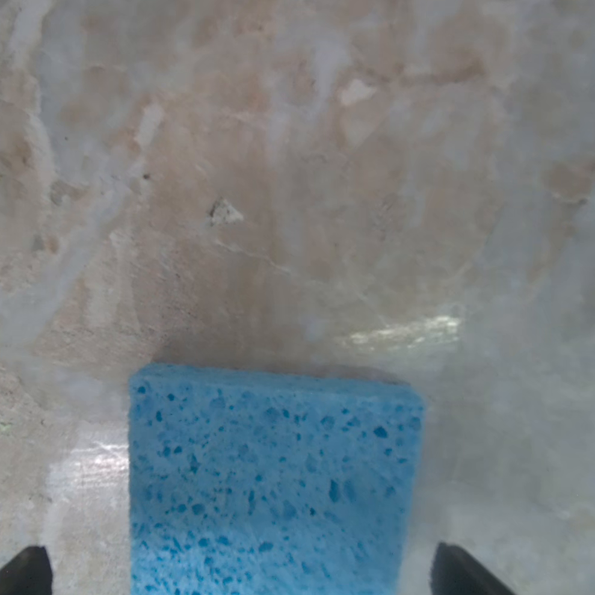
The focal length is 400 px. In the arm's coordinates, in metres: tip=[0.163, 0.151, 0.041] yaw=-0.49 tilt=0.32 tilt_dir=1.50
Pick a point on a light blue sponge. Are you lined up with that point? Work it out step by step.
Light blue sponge: pixel (274, 464)
Spot straight below the gripper: (245, 520)
Offset right in the picture ~ 0.007 m
Offset up in the picture ~ 0.016 m
Picture right, in the arm's axes = (cos(yaw), sin(yaw)) = (cos(-0.49), sin(-0.49)) = (0.882, -0.471)
Picture up, in the arm's axes = (-sin(yaw), cos(yaw)) = (0.471, 0.882)
Move = offset right * picture right + offset up * picture up = 0.007 * (0.882, -0.471) + 0.016 * (0.471, 0.882) = (0.014, 0.011) m
New position = tip + move = (0.163, 0.151) + (0.014, 0.011) = (0.177, 0.162) m
Length of the move = sqrt(0.014**2 + 0.011**2) = 0.018 m
Lined up (within 0.02 m)? 0.018 < 0.02, so yes
